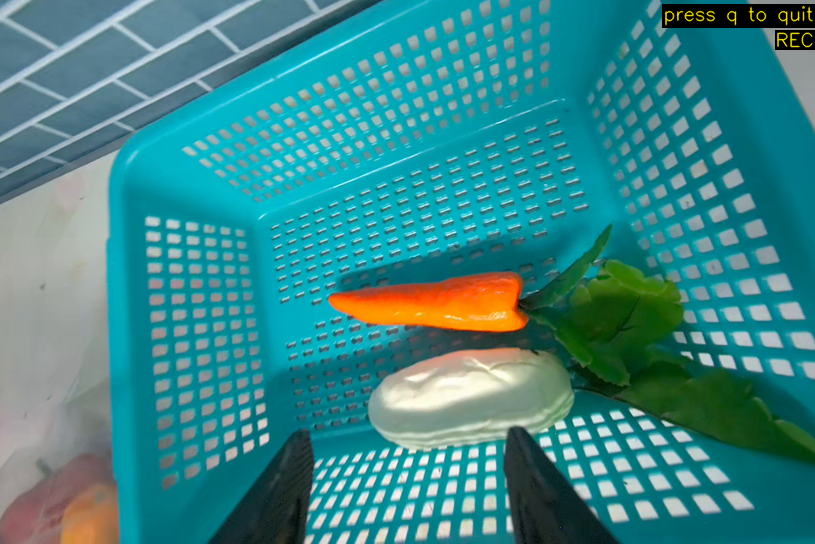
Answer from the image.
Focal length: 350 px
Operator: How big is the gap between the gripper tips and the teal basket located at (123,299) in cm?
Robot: Approximately 21.9 centimetres.
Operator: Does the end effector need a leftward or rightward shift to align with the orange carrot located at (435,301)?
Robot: Right.
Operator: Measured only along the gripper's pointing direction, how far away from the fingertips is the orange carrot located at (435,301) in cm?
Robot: Approximately 12.6 centimetres.
